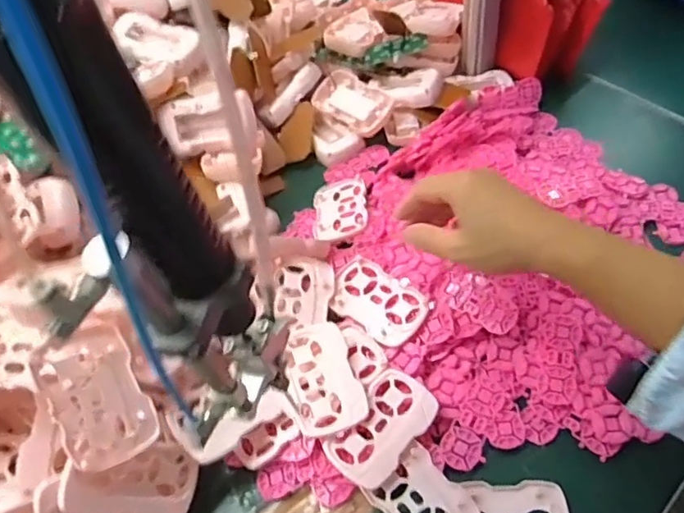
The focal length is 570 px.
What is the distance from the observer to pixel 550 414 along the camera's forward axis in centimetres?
43.1

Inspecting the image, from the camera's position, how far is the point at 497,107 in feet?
2.133

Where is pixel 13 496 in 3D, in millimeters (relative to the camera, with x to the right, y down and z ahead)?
(-205, 153, 379)

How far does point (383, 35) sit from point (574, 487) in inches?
21.88

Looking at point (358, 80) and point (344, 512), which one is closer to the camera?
point (344, 512)

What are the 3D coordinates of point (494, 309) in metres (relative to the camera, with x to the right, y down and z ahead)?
(0.129, 0.045, 0.465)

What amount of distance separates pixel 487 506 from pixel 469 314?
15.3 centimetres

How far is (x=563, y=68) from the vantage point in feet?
2.187

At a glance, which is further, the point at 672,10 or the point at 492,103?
the point at 672,10

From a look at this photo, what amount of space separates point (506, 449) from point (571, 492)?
5.6 centimetres

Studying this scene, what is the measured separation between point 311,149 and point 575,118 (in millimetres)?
334

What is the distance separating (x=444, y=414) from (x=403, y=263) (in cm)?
13.9

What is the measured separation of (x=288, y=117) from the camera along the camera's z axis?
663 mm

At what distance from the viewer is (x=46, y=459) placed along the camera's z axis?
386 millimetres

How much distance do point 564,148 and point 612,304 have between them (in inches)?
12.12

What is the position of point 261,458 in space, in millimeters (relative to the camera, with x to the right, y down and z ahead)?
(-60, 154, 435)

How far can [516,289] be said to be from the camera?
0.486m

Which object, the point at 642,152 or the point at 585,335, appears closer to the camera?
the point at 585,335

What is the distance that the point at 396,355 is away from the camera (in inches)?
17.98

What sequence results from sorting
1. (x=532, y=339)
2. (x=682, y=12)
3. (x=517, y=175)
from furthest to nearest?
(x=682, y=12)
(x=517, y=175)
(x=532, y=339)

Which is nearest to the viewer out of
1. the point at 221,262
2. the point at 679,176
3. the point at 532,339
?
the point at 221,262

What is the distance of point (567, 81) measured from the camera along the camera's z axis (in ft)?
2.228

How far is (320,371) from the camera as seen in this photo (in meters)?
0.445
